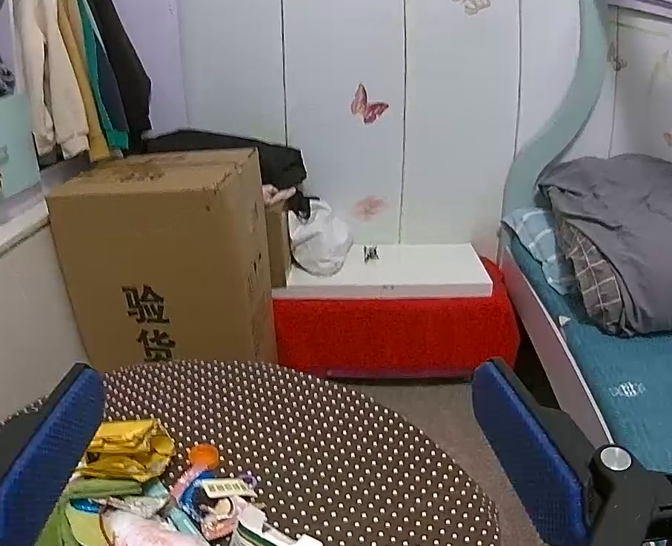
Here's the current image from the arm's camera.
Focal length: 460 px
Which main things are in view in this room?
Hanging clothes, box, white bag, bed, round table, assorted small items
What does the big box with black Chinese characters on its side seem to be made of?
It seems to be made of brown corrugated cardboard.
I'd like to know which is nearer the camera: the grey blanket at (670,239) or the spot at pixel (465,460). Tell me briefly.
The grey blanket at (670,239), it seems.
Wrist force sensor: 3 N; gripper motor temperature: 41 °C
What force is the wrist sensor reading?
3 N
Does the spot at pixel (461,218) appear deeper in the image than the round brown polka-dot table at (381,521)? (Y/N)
Y
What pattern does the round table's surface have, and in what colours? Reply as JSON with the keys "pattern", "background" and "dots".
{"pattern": "polka dots", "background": "dark brown", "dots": "white"}
